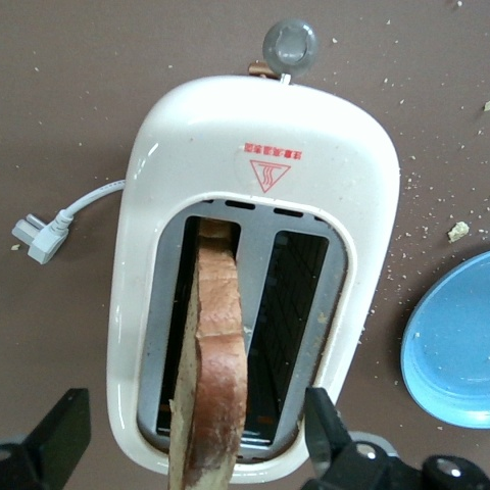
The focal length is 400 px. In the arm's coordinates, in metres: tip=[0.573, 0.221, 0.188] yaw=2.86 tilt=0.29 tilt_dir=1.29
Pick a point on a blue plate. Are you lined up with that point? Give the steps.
Blue plate: pixel (475, 337)
Going straight down, the gripper lands at: (197, 399)
Error right in the picture ~ 0.254 m
Error up in the picture ~ -0.107 m (as if seen from straight overhead; perspective puts the point's pixel above the landing spot)
Picture right, in the arm's axes = (cos(yaw), sin(yaw)) = (cos(2.86), sin(2.86)) = (-0.961, 0.278)
Picture up, in the arm's axes = (-sin(yaw), cos(yaw)) = (-0.278, -0.961)
Move = error right * picture right + error up * picture up = 0.254 * (-0.961, 0.278) + (-0.107) * (-0.278, -0.961) = (-0.214, 0.173) m
Goal = tip + move = (0.573, 0.221) + (-0.214, 0.173) = (0.359, 0.394) m
Length of the move = sqrt((-0.214)**2 + 0.173**2) = 0.275 m
Lined up (within 0.02 m)? 0.275 >= 0.02, so no
